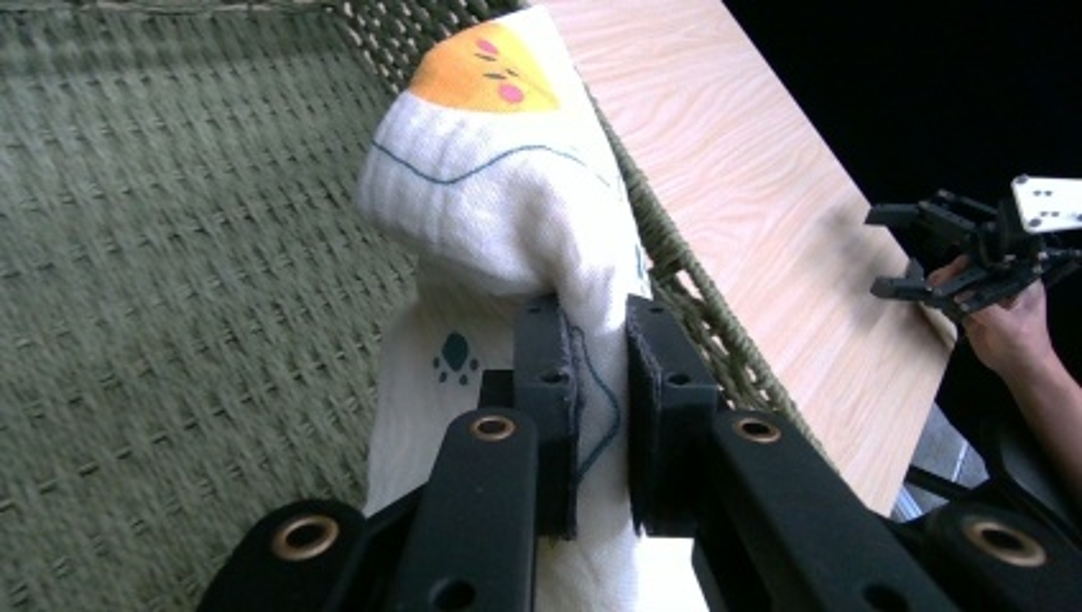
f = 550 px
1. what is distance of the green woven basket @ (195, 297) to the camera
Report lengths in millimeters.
221 millimetres
